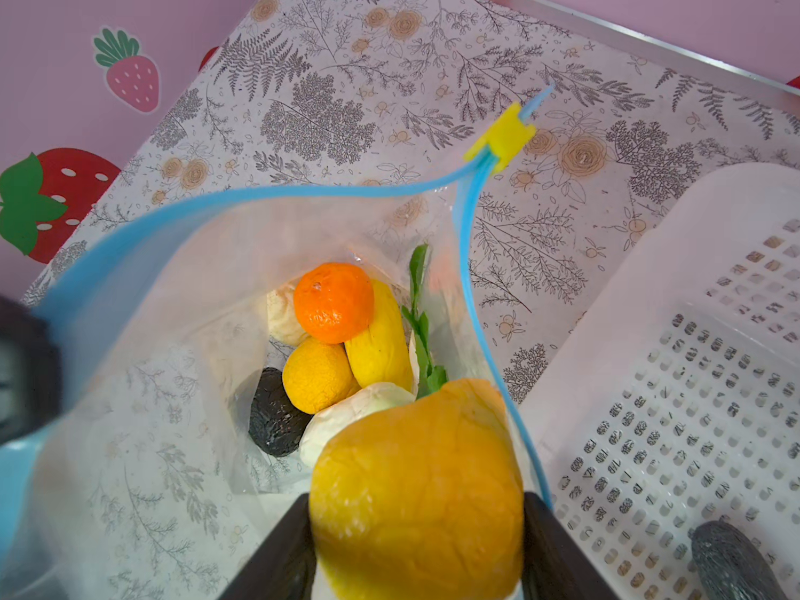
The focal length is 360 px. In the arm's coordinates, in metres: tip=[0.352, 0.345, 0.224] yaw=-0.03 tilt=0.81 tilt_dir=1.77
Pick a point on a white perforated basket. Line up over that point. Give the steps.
White perforated basket: at (735, 393)
Where the gripper would land: (414, 515)
Error right in the picture ≈ 0.186 m
Error up in the picture ≈ 0.043 m
Picture right, in the arm's axes = (cos(yaw), sin(yaw)) = (cos(-0.03), sin(-0.03)) = (1.000, -0.030)
Picture up, in the arm's axes = (-sin(yaw), cos(yaw)) = (0.030, 1.000)
Move = error right × picture right + error up × picture up = 0.186 × (1.000, -0.030) + 0.043 × (0.030, 1.000) = (0.187, 0.037) m
Target = tip + move = (0.352, 0.345) + (0.187, 0.037) = (0.539, 0.382) m
Length of the move = √(0.187² + 0.037²) = 0.191 m
Lined up to begin with (within 0.02 m)? 0.191 ≥ 0.02, so no
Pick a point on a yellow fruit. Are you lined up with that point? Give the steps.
Yellow fruit: at (414, 484)
Where the gripper would land: (414, 515)
Error right in the picture ≈ 0.005 m
Error up in the picture ≈ 0.009 m
Picture right, in the arm's axes = (cos(yaw), sin(yaw)) = (cos(-0.03), sin(-0.03)) = (1.000, -0.030)
Picture up, in the arm's axes = (-sin(yaw), cos(yaw)) = (0.030, 1.000)
Move = error right × picture right + error up × picture up = 0.005 × (1.000, -0.030) + 0.009 × (0.030, 1.000) = (0.005, 0.009) m
Target = tip + move = (0.352, 0.345) + (0.005, 0.009) = (0.357, 0.354) m
Length of the move = √(0.005² + 0.009²) = 0.010 m
Lined up (within 0.02 m)? 0.010 < 0.02, so yes
